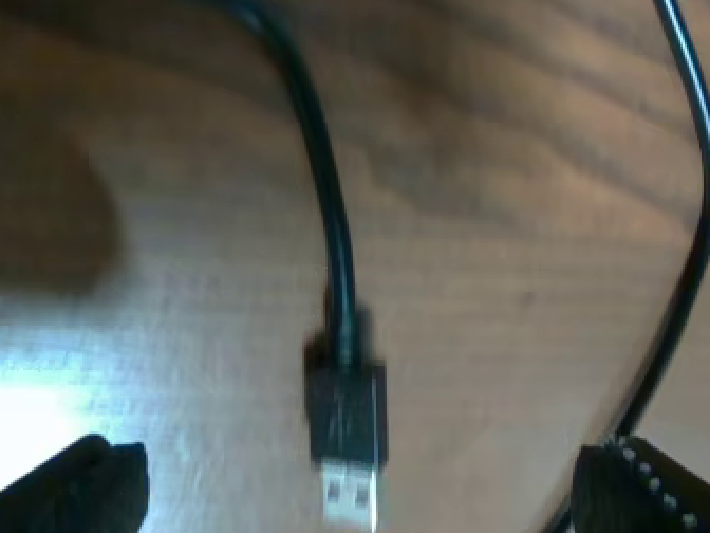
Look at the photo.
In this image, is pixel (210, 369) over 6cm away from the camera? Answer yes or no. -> Yes
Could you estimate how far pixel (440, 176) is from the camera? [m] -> 0.139m
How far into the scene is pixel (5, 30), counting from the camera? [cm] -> 9.9cm
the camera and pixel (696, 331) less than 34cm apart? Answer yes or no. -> Yes
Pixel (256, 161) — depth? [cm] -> 12.1cm
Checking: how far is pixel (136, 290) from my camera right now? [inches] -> 4.7in
